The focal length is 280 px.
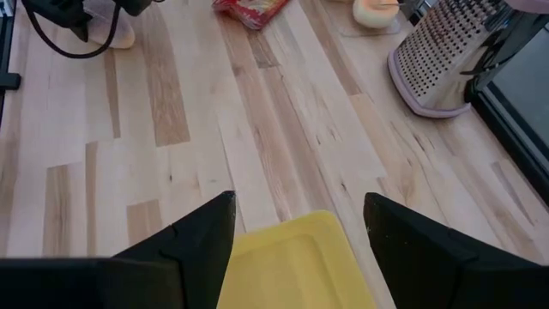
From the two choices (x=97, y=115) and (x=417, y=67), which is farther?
(x=417, y=67)

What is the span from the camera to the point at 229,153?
1.278 ft

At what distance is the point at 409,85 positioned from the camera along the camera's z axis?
45.6cm

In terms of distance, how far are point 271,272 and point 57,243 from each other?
242 mm

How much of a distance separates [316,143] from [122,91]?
301 millimetres

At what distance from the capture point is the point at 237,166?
382mm

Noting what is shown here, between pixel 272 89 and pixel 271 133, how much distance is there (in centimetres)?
8.4

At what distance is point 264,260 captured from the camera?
1.080 feet

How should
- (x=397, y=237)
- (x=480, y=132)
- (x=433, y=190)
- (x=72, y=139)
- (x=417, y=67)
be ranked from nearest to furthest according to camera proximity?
1. (x=397, y=237)
2. (x=72, y=139)
3. (x=433, y=190)
4. (x=417, y=67)
5. (x=480, y=132)

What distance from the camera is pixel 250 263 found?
0.326 metres

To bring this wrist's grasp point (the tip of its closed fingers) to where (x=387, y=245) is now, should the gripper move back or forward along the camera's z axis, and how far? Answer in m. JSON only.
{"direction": "back", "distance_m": 0.021}

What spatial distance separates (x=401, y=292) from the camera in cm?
8.1

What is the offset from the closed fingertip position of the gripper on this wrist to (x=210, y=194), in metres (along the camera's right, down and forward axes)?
(-0.093, 0.030, 0.249)

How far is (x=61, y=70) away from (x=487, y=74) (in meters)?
0.628

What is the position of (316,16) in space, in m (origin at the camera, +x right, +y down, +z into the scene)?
(0.083, -0.281, 0.558)

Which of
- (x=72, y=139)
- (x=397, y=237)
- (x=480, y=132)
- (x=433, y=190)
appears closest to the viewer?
(x=397, y=237)

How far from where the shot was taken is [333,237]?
34.9 centimetres

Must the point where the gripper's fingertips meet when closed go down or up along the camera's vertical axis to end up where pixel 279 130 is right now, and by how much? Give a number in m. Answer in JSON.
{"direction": "up", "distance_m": 0.057}

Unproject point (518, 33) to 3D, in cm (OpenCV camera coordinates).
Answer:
(29.8, -15.1, 33.9)

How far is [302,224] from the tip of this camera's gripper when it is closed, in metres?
0.257

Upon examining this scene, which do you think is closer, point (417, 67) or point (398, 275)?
point (398, 275)

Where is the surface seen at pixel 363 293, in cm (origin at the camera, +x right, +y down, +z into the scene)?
(10.4, 16.2, 32.6)

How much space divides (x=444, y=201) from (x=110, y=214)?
44.7 cm

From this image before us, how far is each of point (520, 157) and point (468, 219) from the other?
156 mm

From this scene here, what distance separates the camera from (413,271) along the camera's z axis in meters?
0.075

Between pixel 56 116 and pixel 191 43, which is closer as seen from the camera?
pixel 56 116

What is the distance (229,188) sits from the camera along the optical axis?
36.5cm
